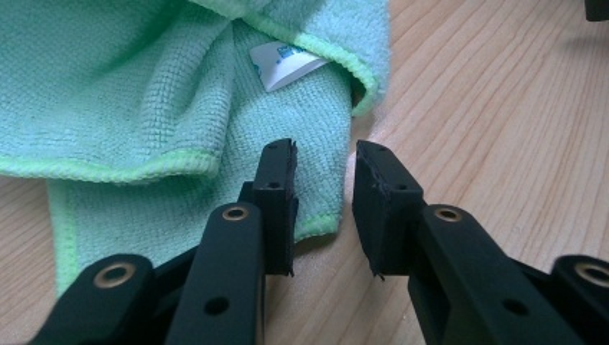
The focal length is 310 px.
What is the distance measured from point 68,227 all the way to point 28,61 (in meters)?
0.055

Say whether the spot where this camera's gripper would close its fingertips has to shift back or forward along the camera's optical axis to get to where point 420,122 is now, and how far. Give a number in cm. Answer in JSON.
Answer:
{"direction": "forward", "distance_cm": 2.3}

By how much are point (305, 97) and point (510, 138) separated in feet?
0.310

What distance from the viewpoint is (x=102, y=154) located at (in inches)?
3.53

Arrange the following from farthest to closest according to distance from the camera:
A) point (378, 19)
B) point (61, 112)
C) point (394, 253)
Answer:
point (378, 19) → point (61, 112) → point (394, 253)

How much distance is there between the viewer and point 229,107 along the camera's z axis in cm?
10.0

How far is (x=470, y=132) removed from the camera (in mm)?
135

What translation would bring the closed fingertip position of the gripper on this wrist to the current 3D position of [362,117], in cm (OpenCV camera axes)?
(1.5, -2.6, 2.1)

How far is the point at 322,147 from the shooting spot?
0.104 m

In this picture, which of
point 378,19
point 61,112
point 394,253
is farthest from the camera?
point 378,19

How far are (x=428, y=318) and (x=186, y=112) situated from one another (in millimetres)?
86

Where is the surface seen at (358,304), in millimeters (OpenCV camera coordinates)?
(17, 41, 97)

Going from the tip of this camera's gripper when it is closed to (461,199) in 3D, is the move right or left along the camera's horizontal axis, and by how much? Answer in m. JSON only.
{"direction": "right", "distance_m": 0.050}

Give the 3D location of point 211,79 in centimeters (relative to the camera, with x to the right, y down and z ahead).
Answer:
(-3.0, -3.1, 10.2)

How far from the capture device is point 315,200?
0.318 feet

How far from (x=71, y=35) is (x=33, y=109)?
0.028 m

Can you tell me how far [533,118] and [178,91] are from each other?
0.503ft

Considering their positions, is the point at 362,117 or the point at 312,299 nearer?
the point at 312,299

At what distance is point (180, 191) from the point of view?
9.8 centimetres

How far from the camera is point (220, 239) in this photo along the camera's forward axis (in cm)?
6.3

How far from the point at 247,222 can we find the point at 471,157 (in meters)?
0.104

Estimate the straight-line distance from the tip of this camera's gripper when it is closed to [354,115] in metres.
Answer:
0.029

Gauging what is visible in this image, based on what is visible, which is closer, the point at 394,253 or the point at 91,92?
the point at 394,253

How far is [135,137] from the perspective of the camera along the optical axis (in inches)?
3.68

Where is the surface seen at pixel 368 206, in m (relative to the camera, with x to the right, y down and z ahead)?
(0.018, 0.009, 0.086)

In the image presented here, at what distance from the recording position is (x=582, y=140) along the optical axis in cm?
14.1

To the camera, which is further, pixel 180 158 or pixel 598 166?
pixel 598 166
